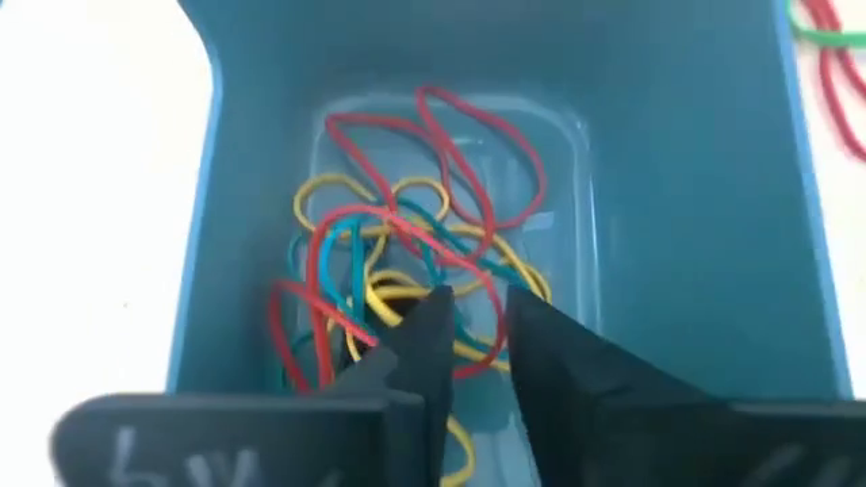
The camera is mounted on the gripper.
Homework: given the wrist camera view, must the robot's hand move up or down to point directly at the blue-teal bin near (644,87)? In the camera picture, the vertical way to aim at the blue-teal bin is up.
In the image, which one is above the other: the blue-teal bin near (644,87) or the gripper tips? In the image, the blue-teal bin near (644,87) is above the gripper tips.
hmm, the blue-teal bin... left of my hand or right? With respect to the fingers, the blue-teal bin is located on the right.
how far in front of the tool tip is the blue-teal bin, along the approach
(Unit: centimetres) Counting only the direction the gripper points, the blue-teal bin is ahead of the jaw tips by 5.2 cm.
